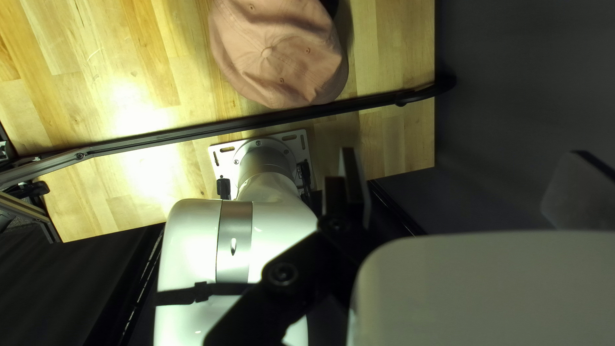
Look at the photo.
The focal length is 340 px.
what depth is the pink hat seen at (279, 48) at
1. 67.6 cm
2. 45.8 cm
2
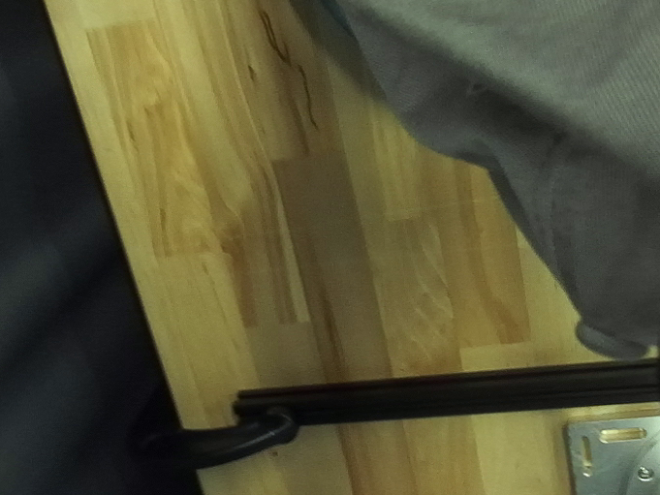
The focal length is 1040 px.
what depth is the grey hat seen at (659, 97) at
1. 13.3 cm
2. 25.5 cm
1
